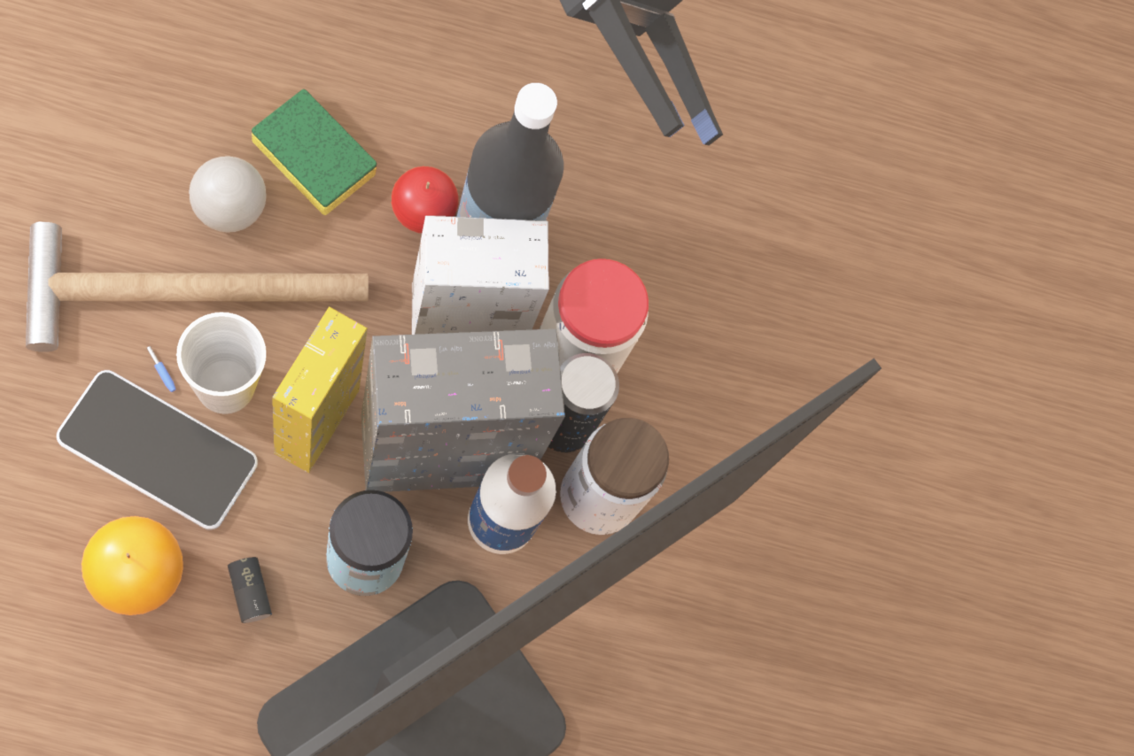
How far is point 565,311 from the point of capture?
4.633ft

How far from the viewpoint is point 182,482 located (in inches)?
57.40

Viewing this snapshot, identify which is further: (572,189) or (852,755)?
(572,189)

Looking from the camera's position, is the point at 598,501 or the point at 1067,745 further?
the point at 1067,745

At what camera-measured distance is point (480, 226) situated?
1.402 metres

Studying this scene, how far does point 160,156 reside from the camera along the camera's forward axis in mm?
1549

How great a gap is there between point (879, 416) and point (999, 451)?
118 millimetres

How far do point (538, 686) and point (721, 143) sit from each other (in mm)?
549

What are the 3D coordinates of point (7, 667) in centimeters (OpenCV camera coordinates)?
(-45.7, 23.6, 140.0)

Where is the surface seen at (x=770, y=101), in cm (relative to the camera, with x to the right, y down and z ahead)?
(19.7, -26.8, 166.1)

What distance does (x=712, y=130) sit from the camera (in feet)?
4.203

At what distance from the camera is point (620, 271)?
1.430 metres

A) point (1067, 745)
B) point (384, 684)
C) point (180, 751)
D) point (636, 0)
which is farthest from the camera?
point (1067, 745)

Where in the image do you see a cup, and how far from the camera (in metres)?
(221, 360), 1.498 metres

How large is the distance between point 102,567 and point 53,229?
1.033 feet

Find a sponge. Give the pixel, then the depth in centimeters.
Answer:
(314, 151), 154.6 centimeters

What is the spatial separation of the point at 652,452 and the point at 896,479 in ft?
0.973

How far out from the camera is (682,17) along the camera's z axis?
5.489 ft

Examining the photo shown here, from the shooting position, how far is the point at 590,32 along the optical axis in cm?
165.3
